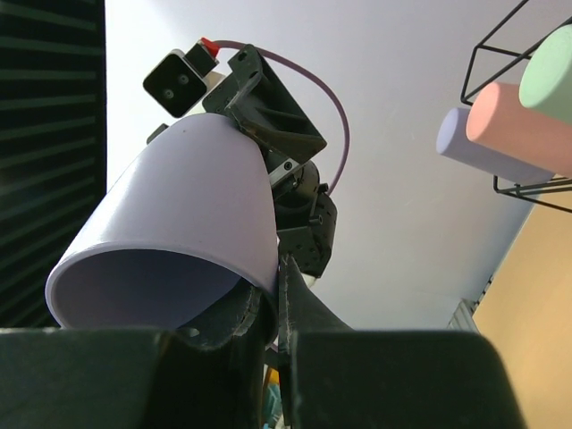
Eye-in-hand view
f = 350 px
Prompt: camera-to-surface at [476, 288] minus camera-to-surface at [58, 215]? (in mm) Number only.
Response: -1568

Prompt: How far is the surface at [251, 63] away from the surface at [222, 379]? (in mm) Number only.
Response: 233

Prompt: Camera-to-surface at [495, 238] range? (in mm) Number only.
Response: 743

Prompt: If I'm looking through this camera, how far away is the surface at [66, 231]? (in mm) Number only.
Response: 2489

